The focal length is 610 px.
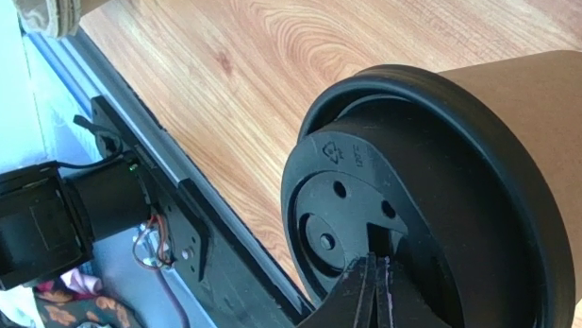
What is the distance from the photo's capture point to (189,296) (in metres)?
0.609

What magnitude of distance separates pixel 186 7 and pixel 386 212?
31.5 cm

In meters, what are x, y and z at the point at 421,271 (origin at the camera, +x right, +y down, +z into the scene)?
(0.028, 0.023, 0.125)

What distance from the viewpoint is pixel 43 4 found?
0.493m

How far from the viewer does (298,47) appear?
0.326 meters

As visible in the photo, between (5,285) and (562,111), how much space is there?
0.454 m

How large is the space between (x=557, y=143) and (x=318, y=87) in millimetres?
204

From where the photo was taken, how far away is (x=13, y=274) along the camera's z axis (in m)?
0.486

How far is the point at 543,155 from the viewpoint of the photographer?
0.401ft

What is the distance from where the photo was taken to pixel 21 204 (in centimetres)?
49.5

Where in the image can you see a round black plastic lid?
[430,223]

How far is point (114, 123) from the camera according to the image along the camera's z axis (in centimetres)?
58.5

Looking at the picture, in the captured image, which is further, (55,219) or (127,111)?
(127,111)

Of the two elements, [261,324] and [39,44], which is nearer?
[261,324]

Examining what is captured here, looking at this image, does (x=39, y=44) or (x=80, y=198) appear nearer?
(x=80, y=198)

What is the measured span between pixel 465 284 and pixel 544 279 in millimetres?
16

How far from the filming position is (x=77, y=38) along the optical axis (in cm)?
64.3

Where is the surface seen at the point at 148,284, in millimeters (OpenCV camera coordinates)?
(-157, 136, 710)
